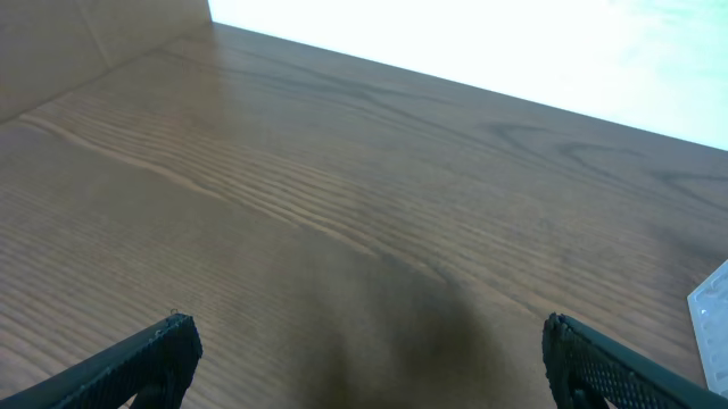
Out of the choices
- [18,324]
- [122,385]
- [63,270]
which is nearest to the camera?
[122,385]

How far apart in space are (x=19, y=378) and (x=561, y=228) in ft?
1.462

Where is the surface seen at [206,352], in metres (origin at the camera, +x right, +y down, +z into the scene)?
(-0.113, 0.104, 0.258)

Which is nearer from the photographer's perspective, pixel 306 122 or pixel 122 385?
pixel 122 385

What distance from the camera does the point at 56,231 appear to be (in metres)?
0.322

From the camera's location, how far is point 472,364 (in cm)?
26.4

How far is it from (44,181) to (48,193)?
2.1cm

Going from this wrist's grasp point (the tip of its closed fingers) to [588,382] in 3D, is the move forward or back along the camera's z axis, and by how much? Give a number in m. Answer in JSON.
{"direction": "back", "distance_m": 0.018}

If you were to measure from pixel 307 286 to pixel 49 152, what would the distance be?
0.331 m

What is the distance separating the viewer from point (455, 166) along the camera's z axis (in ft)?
1.378

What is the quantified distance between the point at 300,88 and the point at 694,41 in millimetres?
478

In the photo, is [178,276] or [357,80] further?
[357,80]

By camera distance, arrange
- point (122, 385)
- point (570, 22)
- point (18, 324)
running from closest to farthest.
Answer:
point (122, 385) → point (18, 324) → point (570, 22)

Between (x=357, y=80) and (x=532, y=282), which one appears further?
(x=357, y=80)

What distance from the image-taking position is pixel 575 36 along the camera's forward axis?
0.458 m

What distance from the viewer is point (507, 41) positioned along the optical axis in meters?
0.493

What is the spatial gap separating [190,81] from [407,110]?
30.7 cm

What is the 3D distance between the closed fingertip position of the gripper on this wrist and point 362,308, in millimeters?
200

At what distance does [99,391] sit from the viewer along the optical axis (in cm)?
6.3

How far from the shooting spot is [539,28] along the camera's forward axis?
467 mm

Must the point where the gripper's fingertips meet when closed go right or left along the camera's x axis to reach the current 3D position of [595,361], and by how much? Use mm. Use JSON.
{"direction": "right", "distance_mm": 47}

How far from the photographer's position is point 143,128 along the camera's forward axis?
431 millimetres

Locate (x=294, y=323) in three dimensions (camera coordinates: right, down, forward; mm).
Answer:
(-55, 89, 278)

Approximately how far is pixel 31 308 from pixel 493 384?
34.1cm

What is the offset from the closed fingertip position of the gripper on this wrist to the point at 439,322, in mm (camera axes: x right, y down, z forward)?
(58, 57, 191)

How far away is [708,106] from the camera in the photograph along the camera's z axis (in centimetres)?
45.3

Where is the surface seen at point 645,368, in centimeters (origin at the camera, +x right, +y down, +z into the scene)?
(5.0, 2.9, 6.5)
